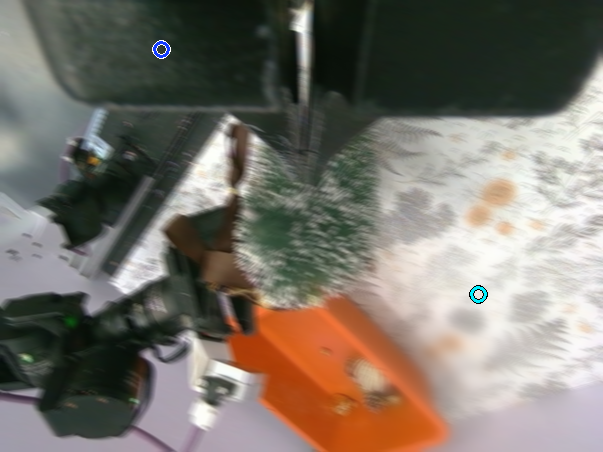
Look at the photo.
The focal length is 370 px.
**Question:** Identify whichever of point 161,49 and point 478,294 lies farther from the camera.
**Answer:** point 478,294

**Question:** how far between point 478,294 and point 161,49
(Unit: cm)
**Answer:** about 61.3 centimeters

